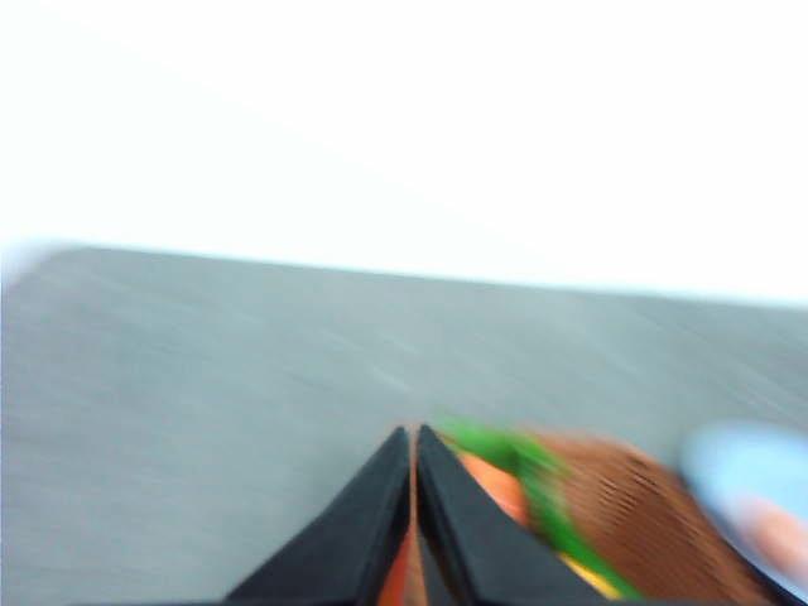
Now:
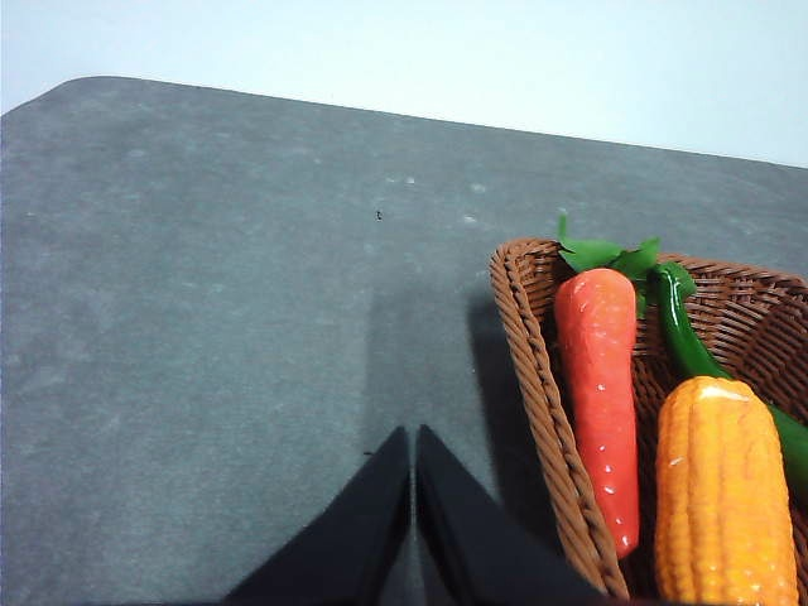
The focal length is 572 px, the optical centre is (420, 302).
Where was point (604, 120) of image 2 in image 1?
[517, 266]
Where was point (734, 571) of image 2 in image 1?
out of view
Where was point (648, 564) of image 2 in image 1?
out of view
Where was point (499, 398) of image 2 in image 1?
hidden
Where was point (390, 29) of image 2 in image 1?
[327, 201]
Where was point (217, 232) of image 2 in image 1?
[167, 418]
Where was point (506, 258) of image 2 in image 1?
hidden
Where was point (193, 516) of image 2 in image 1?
out of view
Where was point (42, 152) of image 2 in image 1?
[11, 340]
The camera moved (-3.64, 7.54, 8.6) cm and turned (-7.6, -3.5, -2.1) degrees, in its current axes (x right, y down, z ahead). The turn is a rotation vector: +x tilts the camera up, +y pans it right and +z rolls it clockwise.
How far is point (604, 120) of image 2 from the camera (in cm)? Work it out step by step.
In image 1: (517, 266)
Lens distortion: small
Corrected for the turn = (517, 266) rotated by (7.6, 3.5, 2.1) degrees = (558, 192)
Disparity in y = 192 - 120 = 72 px
Pixels from centre = 192 - 302 = -110 px
Depth = (focal length · move down - pixels from centre · move ahead) / disparity = (572 · 7.54 - (-110) · 8.6) / 72 = (4312.88 - (-946)) / 72 = 5258.88 / 72 = 73.0 cm
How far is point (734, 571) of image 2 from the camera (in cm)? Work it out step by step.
In image 1: out of view, so can't triangulate
Depth ≈ 18.0 cm
